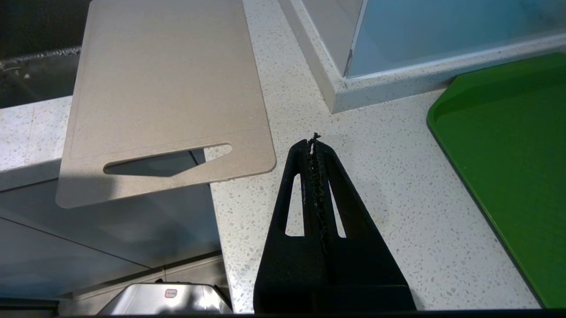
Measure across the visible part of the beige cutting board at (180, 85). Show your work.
Real size ≈ 24.7 cm
Opposite edges: (71, 105), (256, 72)
Size in the image = sqrt((256 - 71)^2 + (105 - 72)^2) = 188 px
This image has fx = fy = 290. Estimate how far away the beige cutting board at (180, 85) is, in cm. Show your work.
Depth = focal length * real size / size in the image = 290 * 24.7 / 188 = 38.1 cm
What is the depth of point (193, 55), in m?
0.41
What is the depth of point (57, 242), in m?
0.58
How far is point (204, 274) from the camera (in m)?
1.05
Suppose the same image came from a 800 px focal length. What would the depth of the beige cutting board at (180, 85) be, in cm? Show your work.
Depth = focal length * real size / size in the image = 800 * 24.7 / 188 = 105.1 cm
